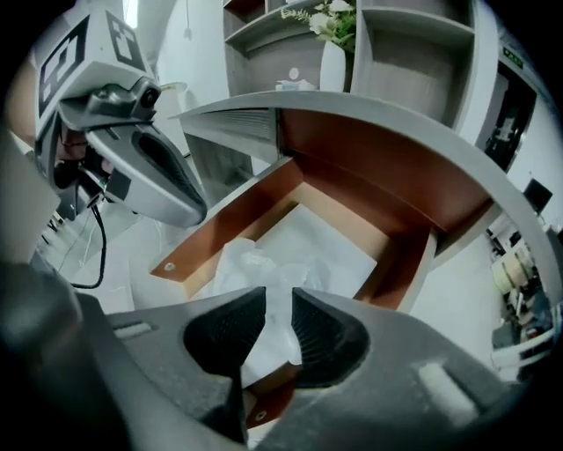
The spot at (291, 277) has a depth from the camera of 132 millimetres.
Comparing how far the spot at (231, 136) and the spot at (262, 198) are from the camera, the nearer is the spot at (262, 198).
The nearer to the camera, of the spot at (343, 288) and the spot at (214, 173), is the spot at (343, 288).
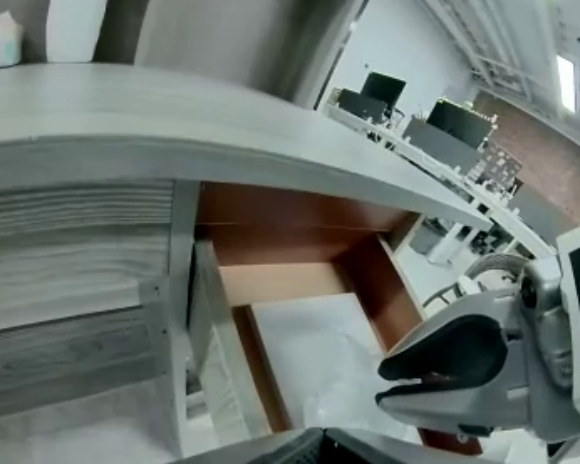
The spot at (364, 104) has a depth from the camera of 2882 millimetres.
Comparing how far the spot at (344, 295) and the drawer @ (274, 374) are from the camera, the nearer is the drawer @ (274, 374).
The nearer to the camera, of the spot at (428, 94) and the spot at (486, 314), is the spot at (486, 314).
